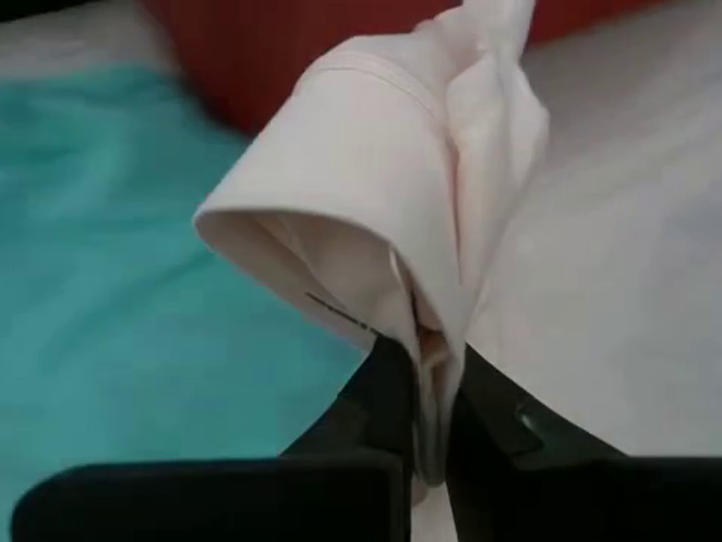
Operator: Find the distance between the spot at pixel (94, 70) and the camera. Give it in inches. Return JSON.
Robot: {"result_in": 12.0}
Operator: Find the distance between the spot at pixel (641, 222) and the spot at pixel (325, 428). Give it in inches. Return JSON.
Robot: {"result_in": 12.9}
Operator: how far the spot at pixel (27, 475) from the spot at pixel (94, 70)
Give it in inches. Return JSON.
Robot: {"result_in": 9.1}
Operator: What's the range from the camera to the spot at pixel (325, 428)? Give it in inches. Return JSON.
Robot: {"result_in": 2.6}
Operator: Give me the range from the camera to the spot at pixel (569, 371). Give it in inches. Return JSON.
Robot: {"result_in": 11.1}
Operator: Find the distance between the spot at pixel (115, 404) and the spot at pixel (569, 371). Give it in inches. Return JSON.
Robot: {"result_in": 9.8}
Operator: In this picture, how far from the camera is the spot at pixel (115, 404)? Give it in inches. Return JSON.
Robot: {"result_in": 9.5}
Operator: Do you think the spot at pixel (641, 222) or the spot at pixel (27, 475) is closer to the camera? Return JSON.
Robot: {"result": "spot at pixel (27, 475)"}
